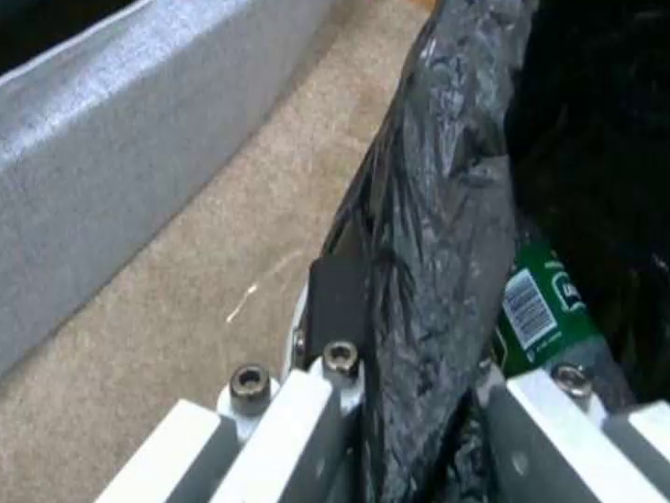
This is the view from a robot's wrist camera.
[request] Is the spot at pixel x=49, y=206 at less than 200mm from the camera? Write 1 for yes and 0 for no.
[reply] 0
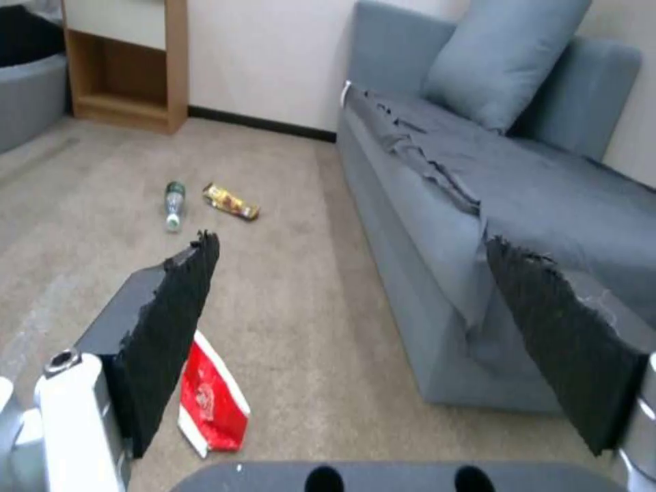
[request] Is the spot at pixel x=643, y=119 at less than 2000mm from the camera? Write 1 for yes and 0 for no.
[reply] 1
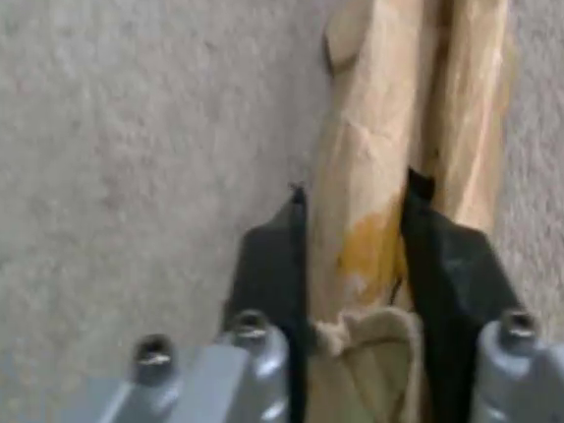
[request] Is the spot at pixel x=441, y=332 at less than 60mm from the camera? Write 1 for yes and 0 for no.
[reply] 0
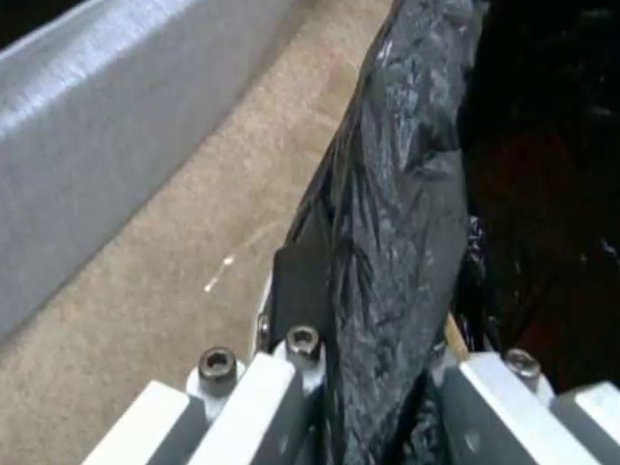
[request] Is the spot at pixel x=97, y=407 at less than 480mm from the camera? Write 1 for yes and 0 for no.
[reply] 1
